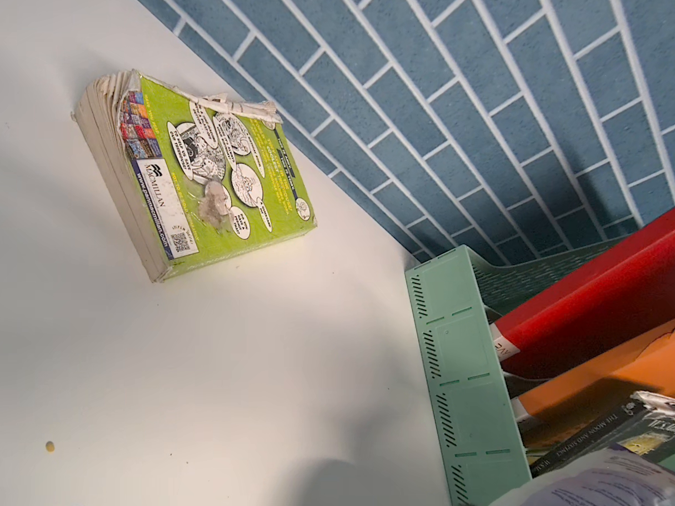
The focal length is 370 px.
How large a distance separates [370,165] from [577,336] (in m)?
0.312

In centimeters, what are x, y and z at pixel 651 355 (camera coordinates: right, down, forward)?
(28.4, 9.2, 39.3)

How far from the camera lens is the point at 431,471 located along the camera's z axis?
0.422 m

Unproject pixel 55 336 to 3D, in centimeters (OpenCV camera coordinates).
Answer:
(-15.6, 4.2, 18.0)

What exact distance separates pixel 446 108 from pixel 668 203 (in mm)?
346

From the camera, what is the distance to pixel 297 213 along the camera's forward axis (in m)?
0.364

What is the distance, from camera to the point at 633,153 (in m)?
0.530

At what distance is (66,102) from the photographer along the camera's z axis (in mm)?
245

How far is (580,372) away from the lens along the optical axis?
41.7 cm

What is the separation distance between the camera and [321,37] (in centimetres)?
40.8

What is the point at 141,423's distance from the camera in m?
0.198

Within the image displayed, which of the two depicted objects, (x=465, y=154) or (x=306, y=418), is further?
(x=465, y=154)

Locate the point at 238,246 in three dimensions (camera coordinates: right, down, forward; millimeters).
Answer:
(-79, -4, 286)

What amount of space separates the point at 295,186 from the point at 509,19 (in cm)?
24.3

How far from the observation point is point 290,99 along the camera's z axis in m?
0.452

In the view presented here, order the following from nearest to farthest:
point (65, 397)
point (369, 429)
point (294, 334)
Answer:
1. point (65, 397)
2. point (294, 334)
3. point (369, 429)

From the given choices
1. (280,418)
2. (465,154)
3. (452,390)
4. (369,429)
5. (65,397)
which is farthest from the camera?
(465,154)

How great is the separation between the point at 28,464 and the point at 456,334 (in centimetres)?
45.7

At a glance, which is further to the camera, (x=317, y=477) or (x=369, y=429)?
(x=369, y=429)

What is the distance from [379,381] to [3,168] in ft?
1.214

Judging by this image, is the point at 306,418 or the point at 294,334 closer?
the point at 306,418

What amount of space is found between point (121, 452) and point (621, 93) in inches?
22.07

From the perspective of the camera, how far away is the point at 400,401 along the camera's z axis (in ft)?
1.406
